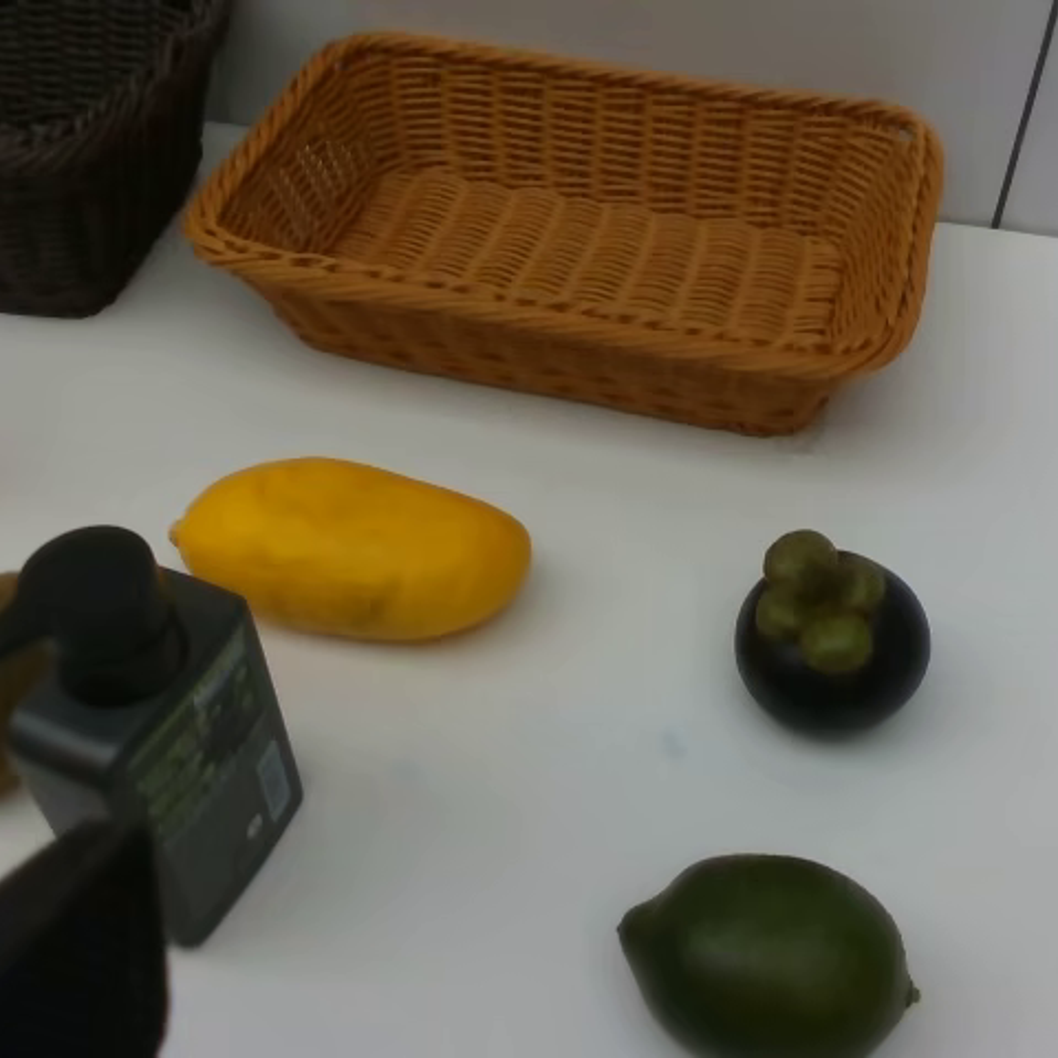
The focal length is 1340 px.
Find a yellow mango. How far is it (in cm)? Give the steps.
Location: (333, 545)
Opposite edges: (187, 511), (515, 593)
Size in the image = √((515 - 187)² + (593 - 511)²) = 338 px
Actual size ≈ 11.7 cm
Distance = focal length · actual size / size in the image = 1340 · 11.7 / 338 = 46.4 cm
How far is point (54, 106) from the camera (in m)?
0.73
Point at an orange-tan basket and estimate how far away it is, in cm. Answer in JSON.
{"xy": [653, 243], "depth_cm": 66.4}
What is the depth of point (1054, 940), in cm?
41.3
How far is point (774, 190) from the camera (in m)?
0.66
